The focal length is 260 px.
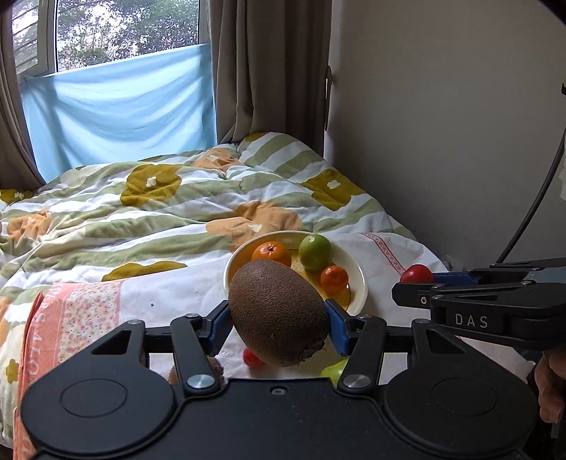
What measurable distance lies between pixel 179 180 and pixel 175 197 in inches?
3.26

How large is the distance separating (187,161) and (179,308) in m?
0.96

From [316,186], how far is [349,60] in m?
0.73

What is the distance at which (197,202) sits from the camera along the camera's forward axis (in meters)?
0.84

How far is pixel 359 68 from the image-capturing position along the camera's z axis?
1.01 metres

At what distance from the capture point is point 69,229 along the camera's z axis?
720 mm

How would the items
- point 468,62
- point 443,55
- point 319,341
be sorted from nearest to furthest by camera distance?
point 319,341, point 468,62, point 443,55

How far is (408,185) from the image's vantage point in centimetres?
97.9

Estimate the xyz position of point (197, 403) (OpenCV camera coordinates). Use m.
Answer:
(-0.020, 0.038, 0.053)

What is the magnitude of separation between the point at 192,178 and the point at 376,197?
0.83 m

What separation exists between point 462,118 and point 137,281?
1002 mm

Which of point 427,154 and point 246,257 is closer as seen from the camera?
point 246,257

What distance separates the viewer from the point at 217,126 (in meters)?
1.26

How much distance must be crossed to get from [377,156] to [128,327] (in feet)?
4.00

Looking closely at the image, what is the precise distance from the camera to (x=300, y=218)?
2.682 feet

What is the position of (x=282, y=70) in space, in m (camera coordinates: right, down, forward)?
(0.018, -0.871, 1.105)

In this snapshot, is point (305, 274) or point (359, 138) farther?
point (359, 138)

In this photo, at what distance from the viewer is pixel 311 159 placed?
3.597 ft

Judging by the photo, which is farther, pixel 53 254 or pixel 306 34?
pixel 306 34

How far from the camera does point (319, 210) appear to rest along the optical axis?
0.86 m

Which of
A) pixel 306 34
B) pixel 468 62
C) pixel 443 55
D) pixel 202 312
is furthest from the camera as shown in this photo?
pixel 306 34

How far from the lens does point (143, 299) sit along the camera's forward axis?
0.35 m

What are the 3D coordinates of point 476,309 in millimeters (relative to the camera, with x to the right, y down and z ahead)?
(92, 29, 95)
